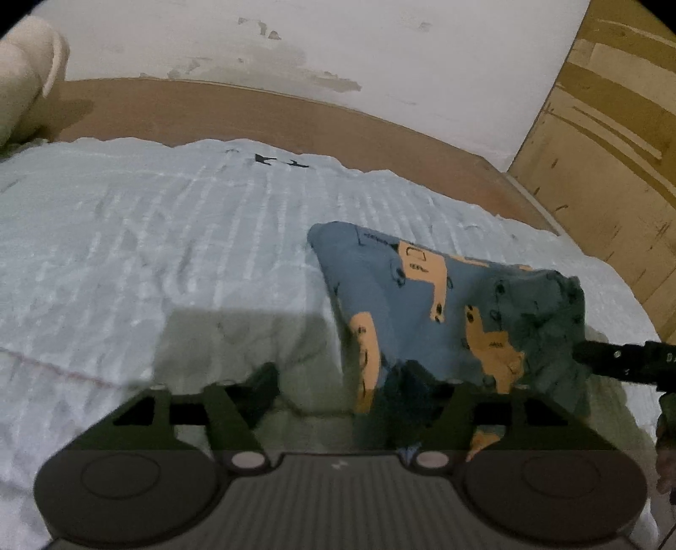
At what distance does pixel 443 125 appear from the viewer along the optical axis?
105.5 centimetres

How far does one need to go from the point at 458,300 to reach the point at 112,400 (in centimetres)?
23.5

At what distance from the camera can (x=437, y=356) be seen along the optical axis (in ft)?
0.62

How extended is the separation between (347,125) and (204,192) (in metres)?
0.67

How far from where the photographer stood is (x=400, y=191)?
0.38 metres

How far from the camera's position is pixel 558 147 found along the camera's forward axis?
908mm

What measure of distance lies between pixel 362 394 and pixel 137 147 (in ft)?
1.33

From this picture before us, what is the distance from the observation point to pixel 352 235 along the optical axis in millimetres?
219

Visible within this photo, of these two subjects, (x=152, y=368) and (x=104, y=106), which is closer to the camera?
(x=152, y=368)

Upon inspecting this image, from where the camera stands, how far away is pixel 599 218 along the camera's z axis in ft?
2.46

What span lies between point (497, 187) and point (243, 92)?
853 millimetres

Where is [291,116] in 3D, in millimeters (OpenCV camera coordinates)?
(-132, -457, 713)

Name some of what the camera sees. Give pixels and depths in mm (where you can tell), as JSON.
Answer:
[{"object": "dark ribbed waistband", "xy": [554, 321], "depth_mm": 209}, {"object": "pale blue bedspread", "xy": [168, 236], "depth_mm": 209}, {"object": "wooden cabinet", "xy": [612, 140]}, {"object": "brown headboard ledge", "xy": [253, 110], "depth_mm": 673}]

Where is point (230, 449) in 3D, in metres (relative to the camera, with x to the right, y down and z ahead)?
(-0.026, 0.036, 0.063)

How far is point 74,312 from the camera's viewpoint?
141 mm

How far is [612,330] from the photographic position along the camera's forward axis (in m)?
0.34

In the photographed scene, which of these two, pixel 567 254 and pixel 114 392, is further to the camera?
pixel 567 254
